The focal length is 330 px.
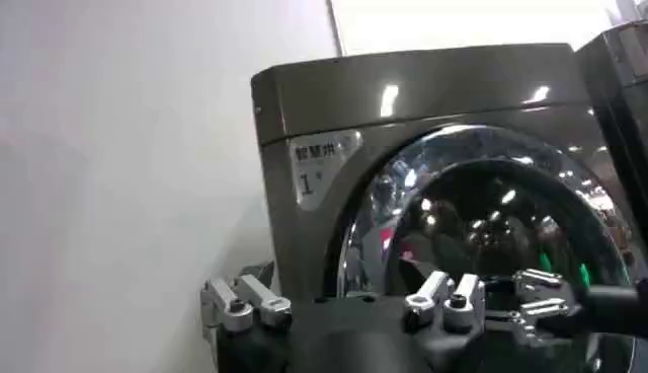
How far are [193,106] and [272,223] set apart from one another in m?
0.807

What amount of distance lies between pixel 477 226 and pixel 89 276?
1073mm

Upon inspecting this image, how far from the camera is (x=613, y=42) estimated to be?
27.06 inches

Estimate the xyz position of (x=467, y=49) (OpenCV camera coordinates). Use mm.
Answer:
(274, -259, 624)

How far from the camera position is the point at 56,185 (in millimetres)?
1035

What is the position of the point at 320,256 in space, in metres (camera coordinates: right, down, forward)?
(-0.002, 0.105, 0.503)

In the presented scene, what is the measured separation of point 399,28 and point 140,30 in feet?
3.253

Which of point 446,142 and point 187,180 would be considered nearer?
point 446,142

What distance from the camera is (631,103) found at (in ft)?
2.129

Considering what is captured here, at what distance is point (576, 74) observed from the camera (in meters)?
0.663

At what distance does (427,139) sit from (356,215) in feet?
0.575

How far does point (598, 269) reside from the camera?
21.07 inches

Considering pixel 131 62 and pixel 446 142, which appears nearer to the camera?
pixel 446 142

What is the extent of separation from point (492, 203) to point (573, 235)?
13.9 cm

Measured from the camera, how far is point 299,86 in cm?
55.3

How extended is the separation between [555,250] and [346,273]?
374mm

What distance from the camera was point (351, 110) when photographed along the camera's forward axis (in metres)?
0.556

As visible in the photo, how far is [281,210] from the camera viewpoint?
51.8 centimetres

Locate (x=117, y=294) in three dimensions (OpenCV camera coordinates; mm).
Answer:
(-614, 324, 999)

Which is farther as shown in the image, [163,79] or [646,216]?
[163,79]

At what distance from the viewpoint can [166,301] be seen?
101.9 cm
